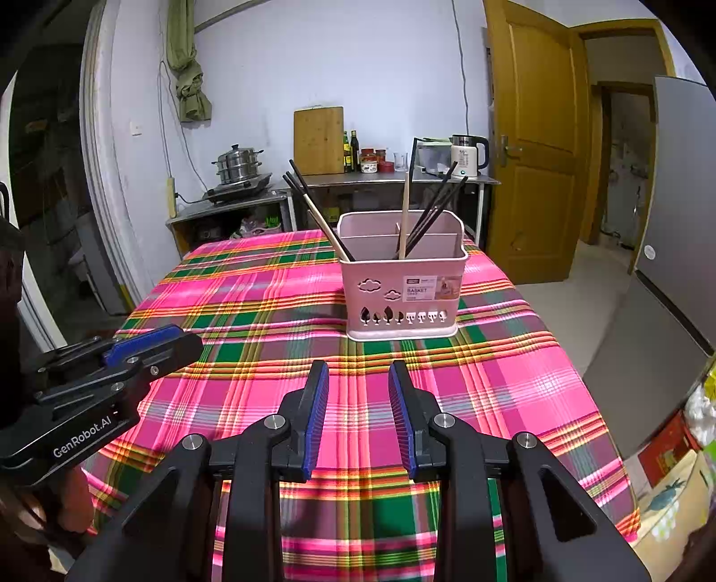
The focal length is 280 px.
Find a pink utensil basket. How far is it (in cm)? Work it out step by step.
Pixel: (411, 297)
Edges: (342, 277), (463, 271)
Size in the image = sqrt((463 - 342)^2 + (277 - 271)^2) = 121 px
True size: about 13.9 cm
Distance from the camera = focal length * true size / size in the image = 280 * 13.9 / 121 = 32.2 cm
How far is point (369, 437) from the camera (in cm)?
23.8
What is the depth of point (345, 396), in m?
0.281
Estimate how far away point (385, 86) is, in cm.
132.7
